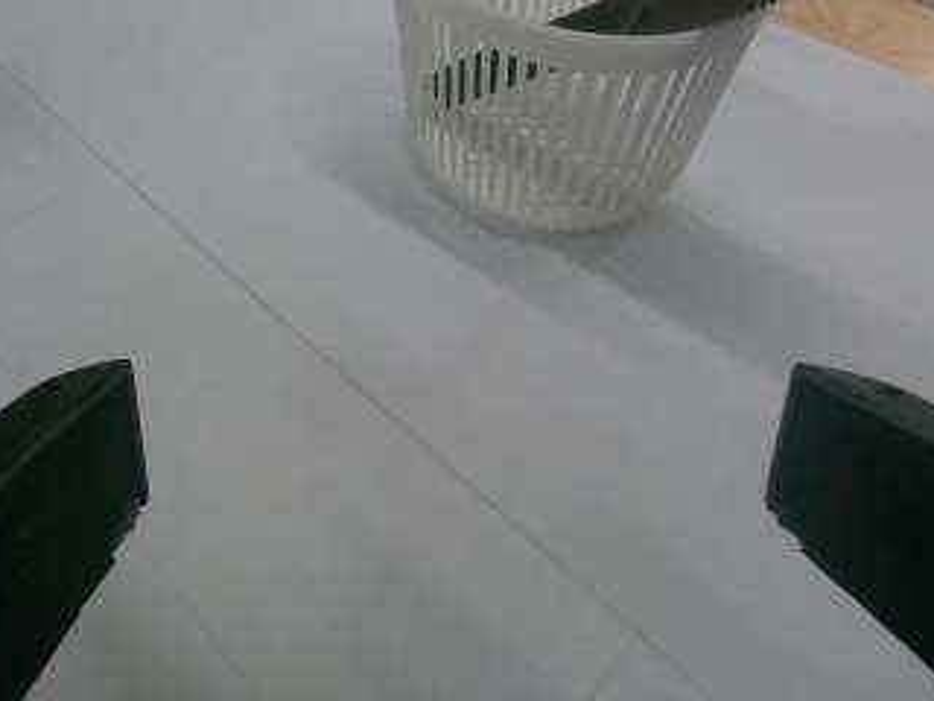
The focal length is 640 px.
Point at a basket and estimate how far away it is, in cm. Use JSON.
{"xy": [558, 112], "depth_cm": 21.2}
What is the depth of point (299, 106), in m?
0.33
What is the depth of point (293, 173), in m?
0.30
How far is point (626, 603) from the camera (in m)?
0.19
